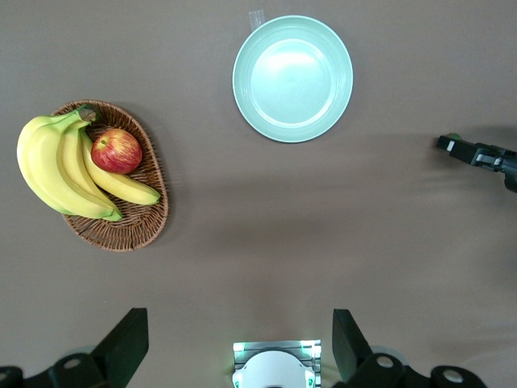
(1) Say whether the arm needs to shift left or right to align with the apple at (115,149).
Solution: Left.
(2) In your own frame, how far and which ways do you need to move to touch the banana at (44,147)?
Solution: 12.1 inches left, 4.3 inches up, 11.8 inches forward.
(3) Up or down, and how much, to bring the fingers in line with the apple at (115,149) in the wrist camera picture?
Solution: 4.3 inches up.
(4) How far must I push the gripper forward so the fingertips line up with the apple at (115,149)?
Solution: About 13.5 inches.
